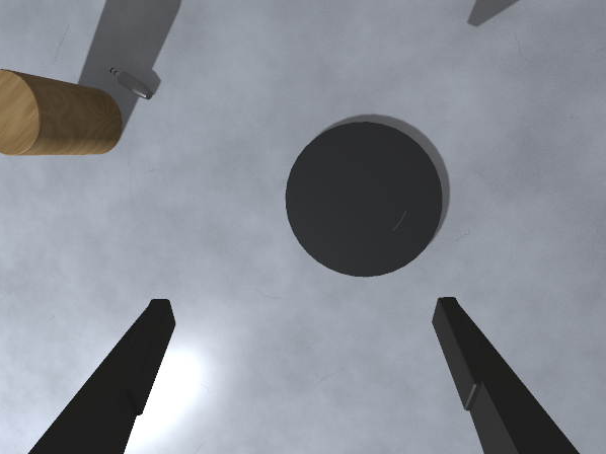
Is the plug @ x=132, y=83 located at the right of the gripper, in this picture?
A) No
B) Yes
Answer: A
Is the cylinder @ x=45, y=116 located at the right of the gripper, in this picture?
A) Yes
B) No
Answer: B
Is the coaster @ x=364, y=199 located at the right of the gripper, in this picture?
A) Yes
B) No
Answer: A
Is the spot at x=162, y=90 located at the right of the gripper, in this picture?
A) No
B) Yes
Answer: A
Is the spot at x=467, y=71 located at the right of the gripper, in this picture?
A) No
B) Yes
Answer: B
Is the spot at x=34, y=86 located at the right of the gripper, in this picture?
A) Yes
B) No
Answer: B
